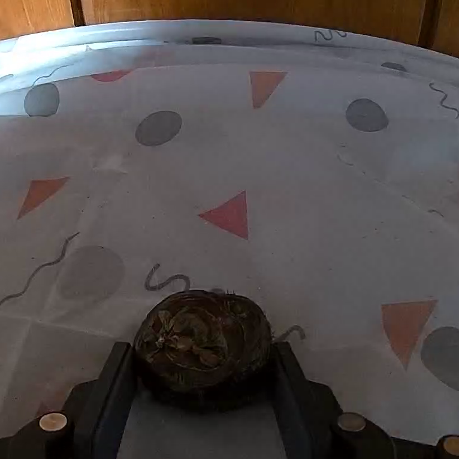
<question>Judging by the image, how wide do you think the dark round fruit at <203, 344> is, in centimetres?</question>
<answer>Something like 4.2 cm.</answer>
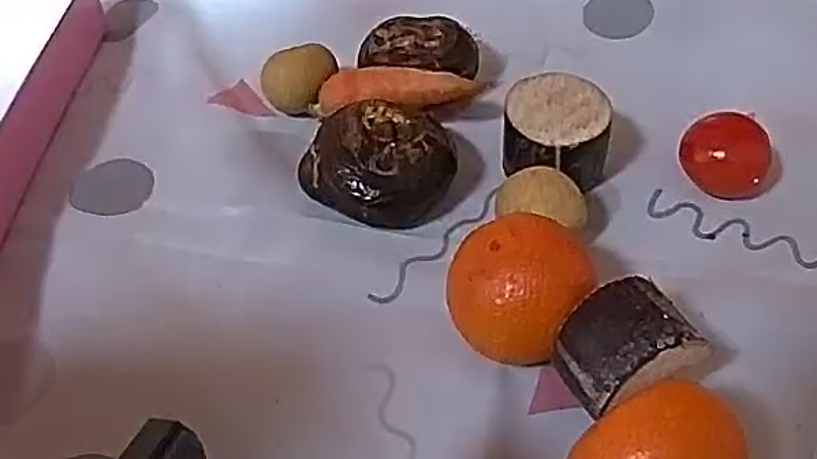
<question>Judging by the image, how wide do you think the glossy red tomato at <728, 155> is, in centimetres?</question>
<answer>Something like 3.0 cm.</answer>
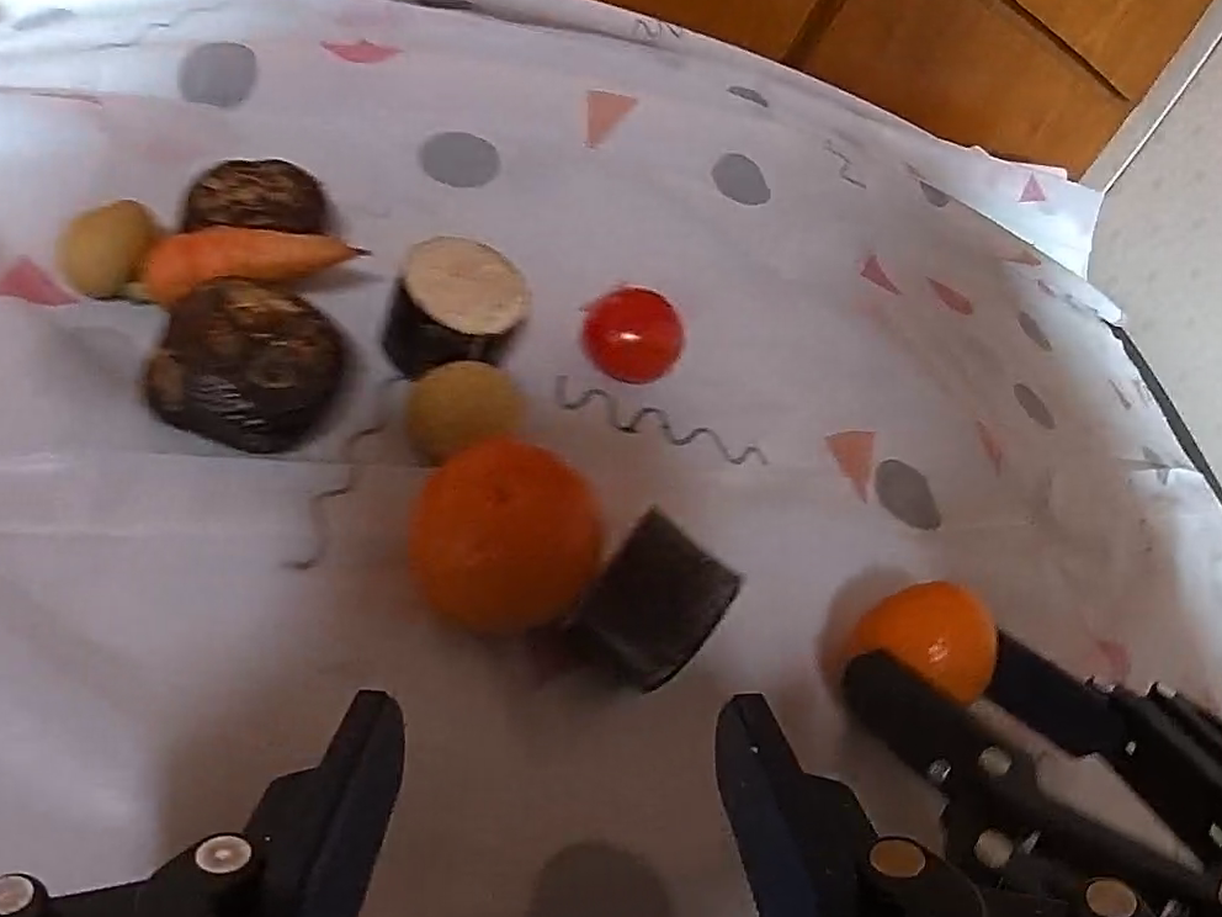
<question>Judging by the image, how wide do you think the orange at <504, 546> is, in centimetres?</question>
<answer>Something like 3.7 cm.</answer>
